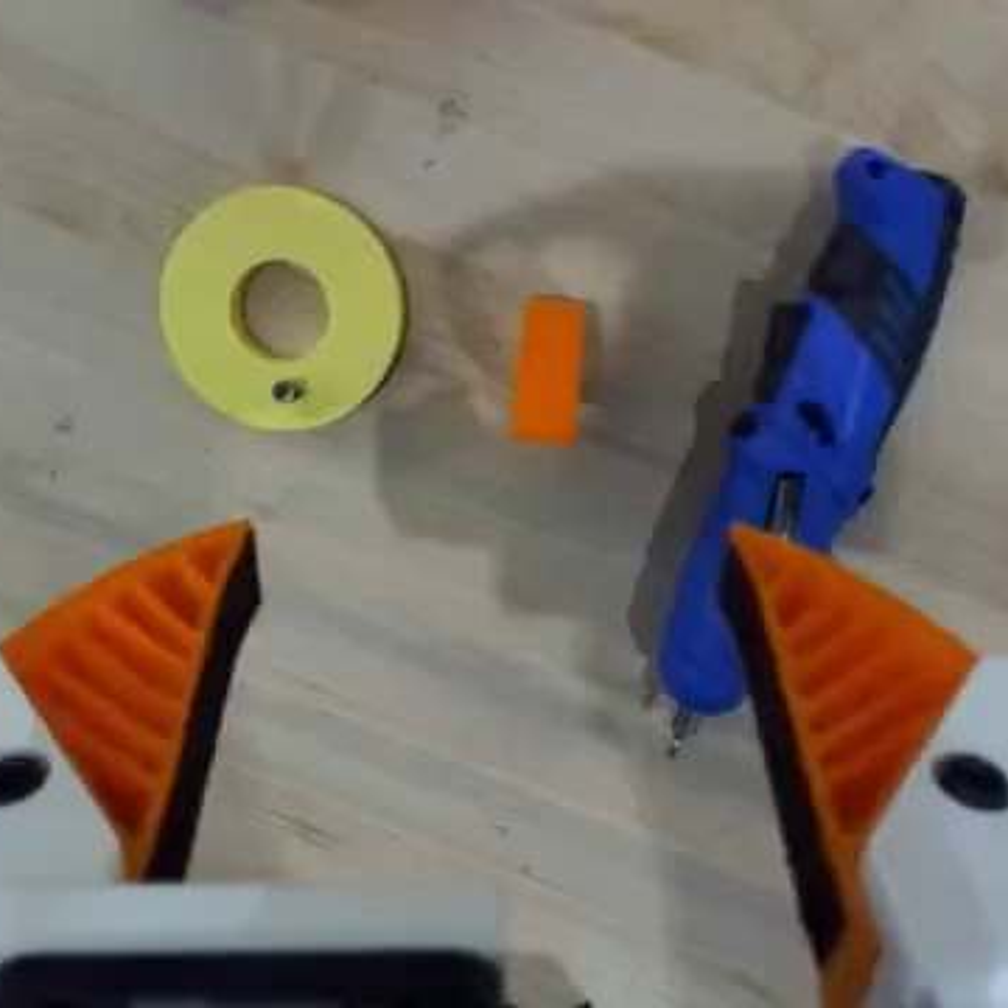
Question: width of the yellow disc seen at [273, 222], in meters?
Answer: The estimated width of the yellow disc seen at [273, 222] is 0.09 meters.

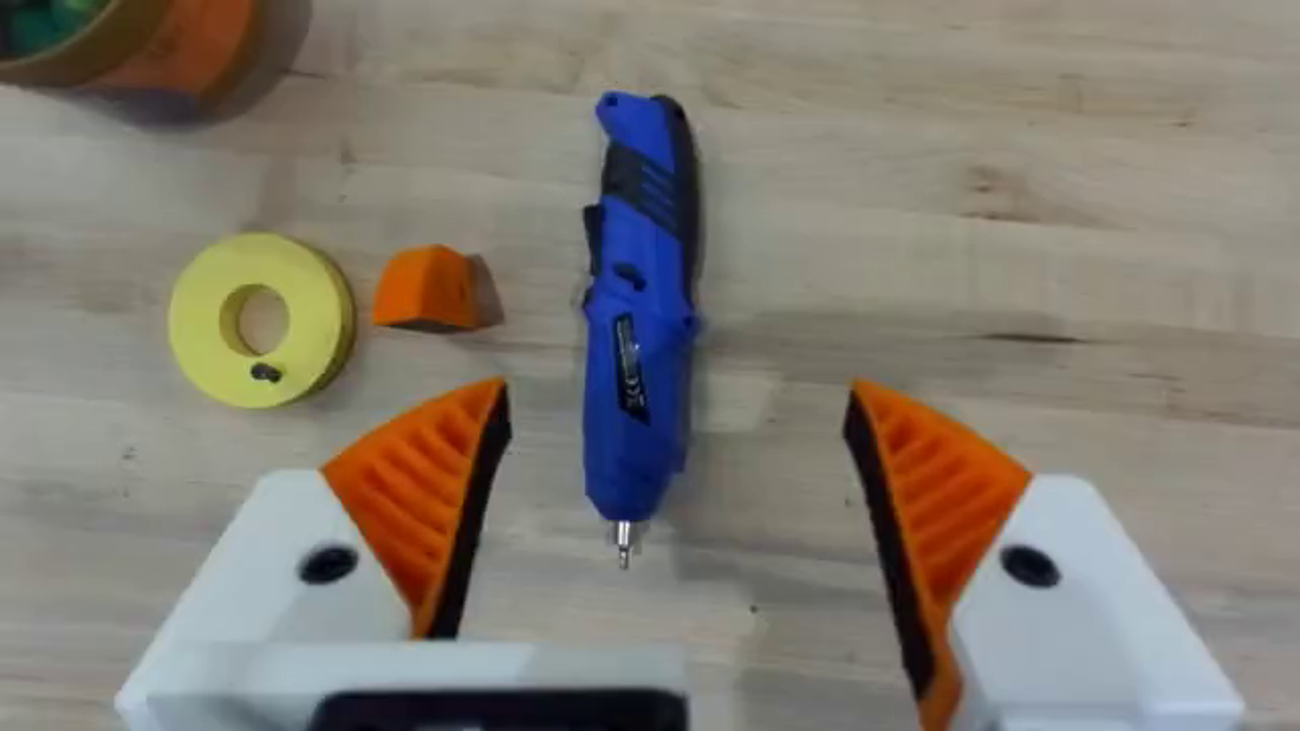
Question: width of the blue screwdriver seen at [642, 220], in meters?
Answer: The estimated width of the blue screwdriver seen at [642, 220] is 0.05 meters.

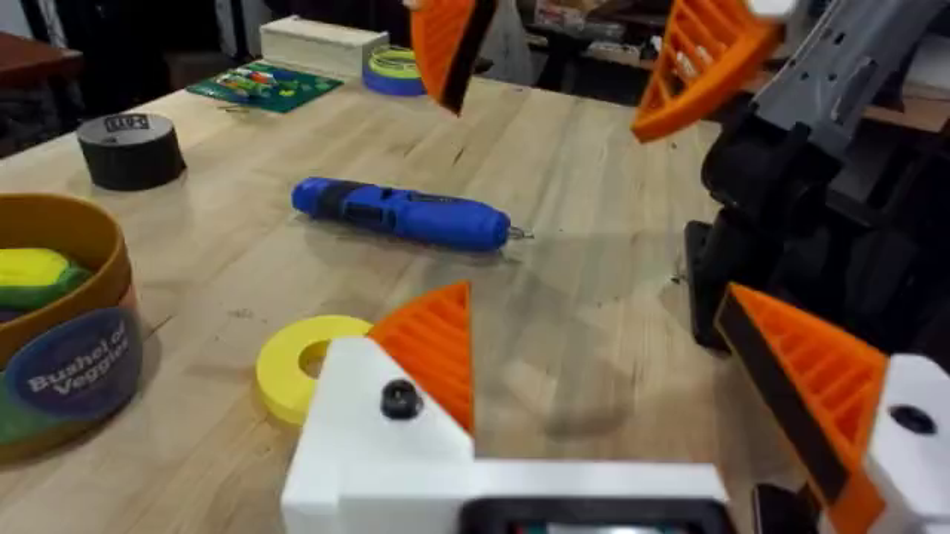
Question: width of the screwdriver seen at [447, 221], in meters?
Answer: The estimated width of the screwdriver seen at [447, 221] is 0.04 meters.

